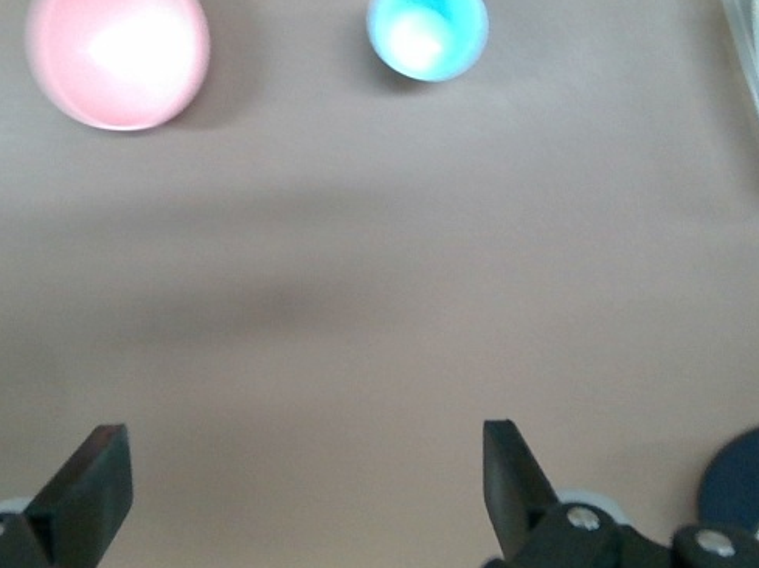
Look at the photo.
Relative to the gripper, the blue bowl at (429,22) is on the right.
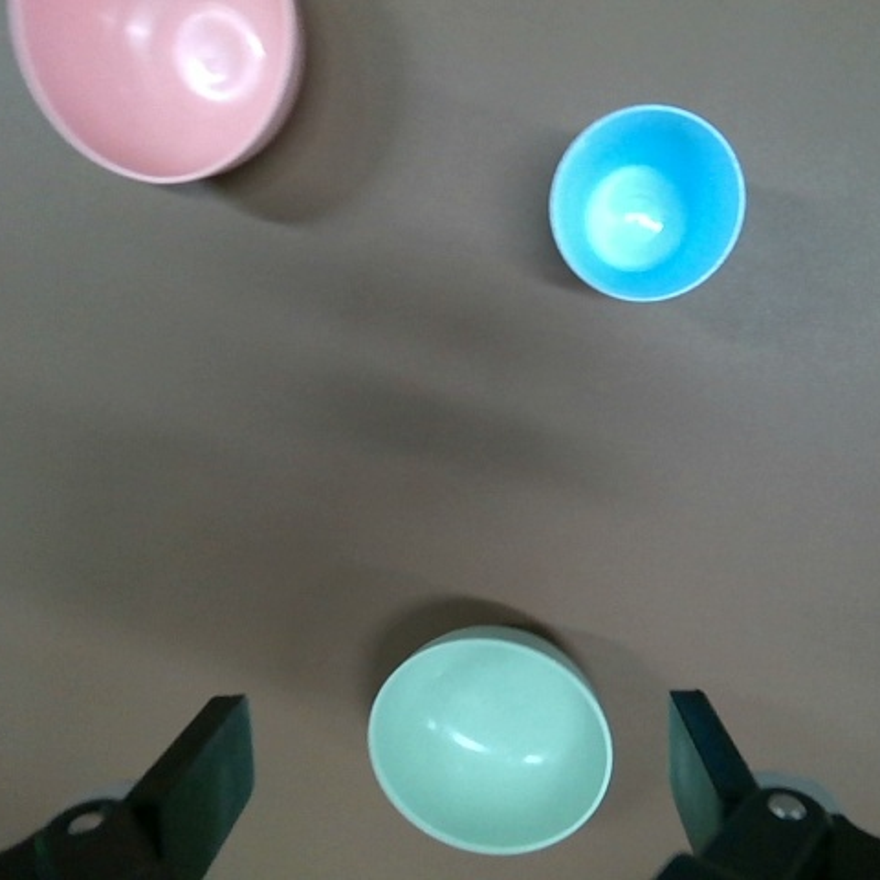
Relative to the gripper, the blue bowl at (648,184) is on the right.
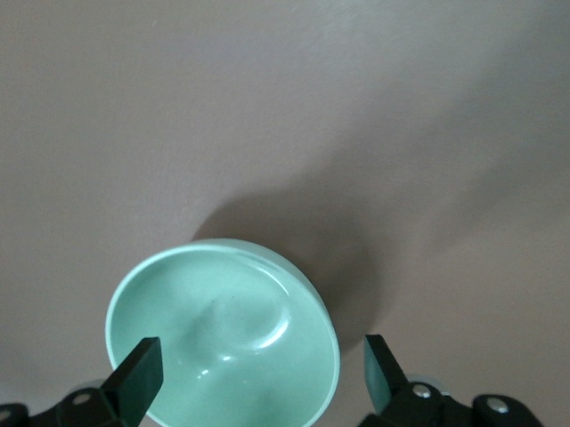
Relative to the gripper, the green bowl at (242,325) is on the left.
